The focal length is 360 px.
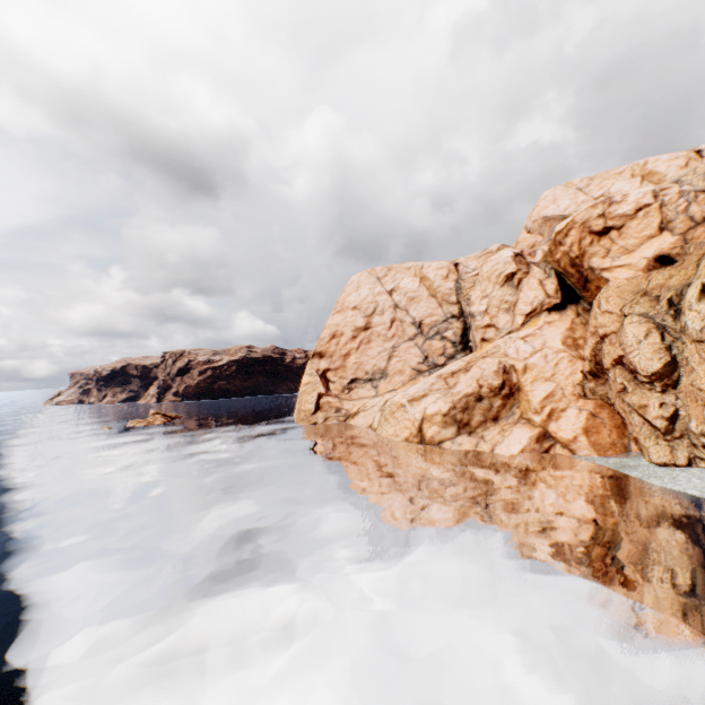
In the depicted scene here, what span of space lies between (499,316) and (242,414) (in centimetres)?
4902

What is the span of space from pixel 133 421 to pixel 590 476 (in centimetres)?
6619

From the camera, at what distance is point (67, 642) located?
39.8 ft

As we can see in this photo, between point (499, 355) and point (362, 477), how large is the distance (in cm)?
2185

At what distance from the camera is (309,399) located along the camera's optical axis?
2221 inches

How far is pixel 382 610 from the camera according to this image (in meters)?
12.6

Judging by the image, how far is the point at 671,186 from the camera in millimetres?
39013

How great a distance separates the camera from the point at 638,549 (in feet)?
50.7

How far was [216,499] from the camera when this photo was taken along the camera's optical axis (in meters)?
24.5

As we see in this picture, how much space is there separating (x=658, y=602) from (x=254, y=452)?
107 ft

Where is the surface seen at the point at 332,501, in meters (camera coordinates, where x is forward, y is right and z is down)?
(23.07, -1.25, 9.51)

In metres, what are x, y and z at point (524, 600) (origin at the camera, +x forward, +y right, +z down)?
(12.72, 6.11, 8.80)

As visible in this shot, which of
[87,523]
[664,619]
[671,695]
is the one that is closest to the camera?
[671,695]

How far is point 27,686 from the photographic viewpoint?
10.5 meters

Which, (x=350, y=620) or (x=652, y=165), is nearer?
(x=350, y=620)

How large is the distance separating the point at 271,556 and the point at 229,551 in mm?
2247

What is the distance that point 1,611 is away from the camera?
1395 centimetres

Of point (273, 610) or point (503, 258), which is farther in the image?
point (503, 258)

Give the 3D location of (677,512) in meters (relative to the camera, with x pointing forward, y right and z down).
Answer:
(18.55, 16.85, 8.30)

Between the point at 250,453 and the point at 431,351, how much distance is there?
34805mm

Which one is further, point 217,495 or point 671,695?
point 217,495

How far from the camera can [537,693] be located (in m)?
9.25

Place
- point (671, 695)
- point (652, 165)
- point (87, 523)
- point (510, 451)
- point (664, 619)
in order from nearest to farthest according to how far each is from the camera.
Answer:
1. point (671, 695)
2. point (664, 619)
3. point (87, 523)
4. point (510, 451)
5. point (652, 165)
